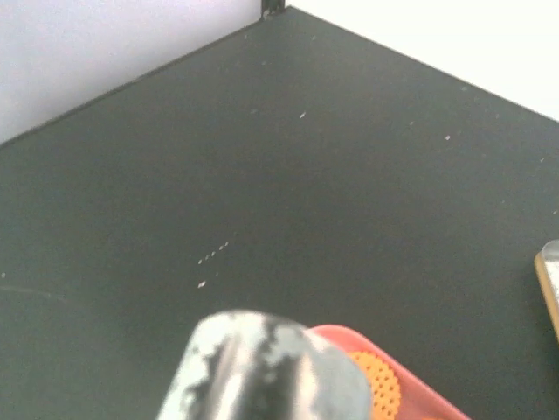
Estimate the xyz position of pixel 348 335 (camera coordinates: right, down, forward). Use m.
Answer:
(0.047, 0.085, 0.260)

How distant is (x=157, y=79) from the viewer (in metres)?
0.466

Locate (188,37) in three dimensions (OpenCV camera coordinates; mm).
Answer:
(-140, -264, 567)

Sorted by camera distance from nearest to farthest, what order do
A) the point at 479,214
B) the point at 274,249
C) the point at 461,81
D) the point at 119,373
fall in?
the point at 119,373, the point at 274,249, the point at 479,214, the point at 461,81

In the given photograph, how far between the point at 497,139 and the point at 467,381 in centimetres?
26.3

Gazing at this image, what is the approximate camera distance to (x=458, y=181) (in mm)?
369

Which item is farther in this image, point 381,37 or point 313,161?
point 381,37

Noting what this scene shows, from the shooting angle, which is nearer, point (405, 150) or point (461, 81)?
point (405, 150)

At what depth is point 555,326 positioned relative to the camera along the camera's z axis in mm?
277

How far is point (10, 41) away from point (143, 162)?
0.216 m

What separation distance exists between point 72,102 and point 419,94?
17.50 inches

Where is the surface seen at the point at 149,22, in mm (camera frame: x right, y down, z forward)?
(-179, -259, 508)

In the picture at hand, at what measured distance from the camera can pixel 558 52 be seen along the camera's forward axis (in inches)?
16.73

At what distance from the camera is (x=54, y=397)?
234 mm

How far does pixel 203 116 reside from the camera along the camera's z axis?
421mm

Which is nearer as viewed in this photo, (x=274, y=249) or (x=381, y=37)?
(x=274, y=249)

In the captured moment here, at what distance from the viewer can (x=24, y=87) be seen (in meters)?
0.434

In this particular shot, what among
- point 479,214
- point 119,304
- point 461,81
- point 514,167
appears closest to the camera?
point 119,304

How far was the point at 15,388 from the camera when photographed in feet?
0.773

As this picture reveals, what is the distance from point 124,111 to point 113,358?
0.931ft

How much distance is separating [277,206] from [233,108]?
15.2 cm

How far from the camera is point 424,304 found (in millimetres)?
288

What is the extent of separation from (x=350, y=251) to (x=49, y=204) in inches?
10.85
